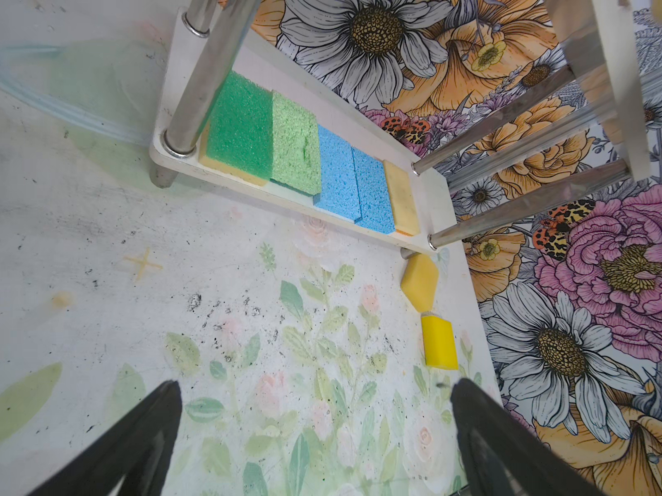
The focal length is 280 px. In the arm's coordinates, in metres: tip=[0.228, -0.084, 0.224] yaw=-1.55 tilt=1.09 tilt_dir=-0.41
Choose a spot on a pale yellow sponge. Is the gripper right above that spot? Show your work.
Pale yellow sponge: pixel (404, 207)
Spot straight below the gripper: (159, 395)
Error right in the picture ≈ 0.294 m
Error up in the picture ≈ 0.256 m
Picture right, in the arm's axes = (cos(yaw), sin(yaw)) = (cos(-1.55), sin(-1.55)) = (0.021, -1.000)
Picture up, in the arm's axes = (-sin(yaw), cos(yaw)) = (1.000, 0.021)
Move = error right * picture right + error up * picture up = 0.294 * (0.021, -1.000) + 0.256 * (1.000, 0.021) = (0.262, -0.289) m
New position = tip + move = (0.228, -0.084) + (0.262, -0.289) = (0.490, -0.373) m
Distance to move = sqrt(0.262^2 + (-0.289)^2) = 0.390 m
Lined up (within 0.02 m)? 0.390 >= 0.02, so no
